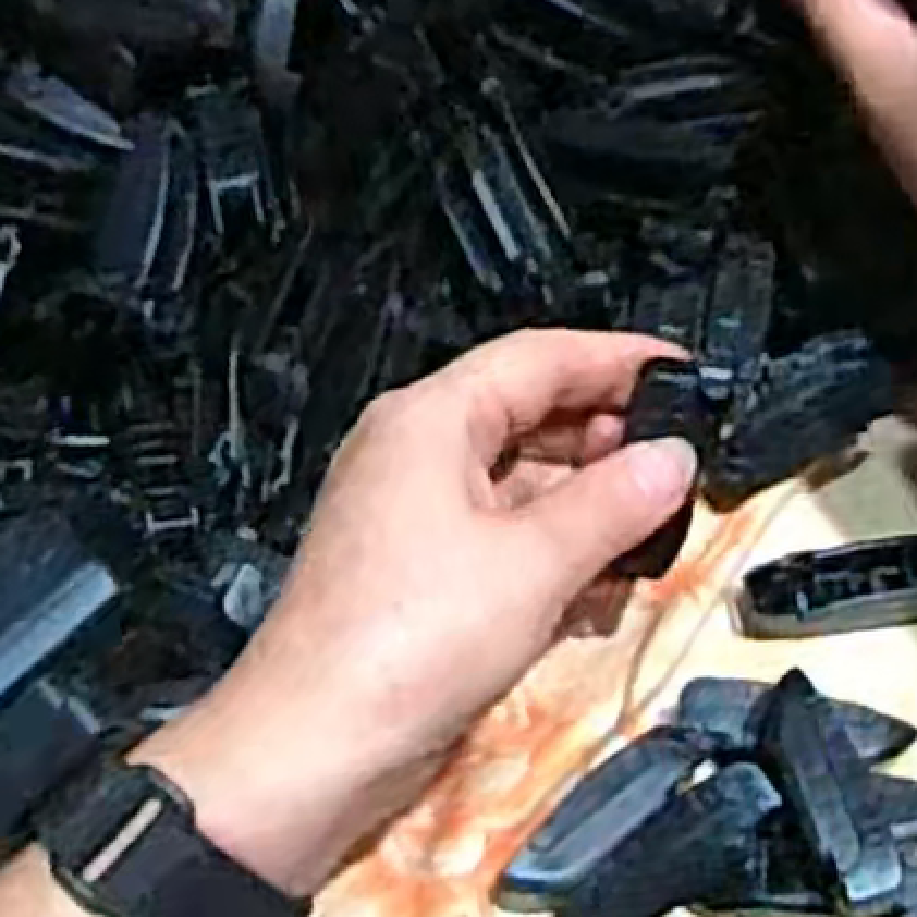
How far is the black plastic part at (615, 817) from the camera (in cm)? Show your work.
Endpoints: (503, 908), (687, 731)
Physical size ≈ 5.8 cm
Size in the image = √((687 - 503)² + (908 - 731)²) = 255 px
Focal length ≈ 1540 px
Distance = focal length × physical size / size in the image = 1540 × 5.8 / 255 = 35.0 cm
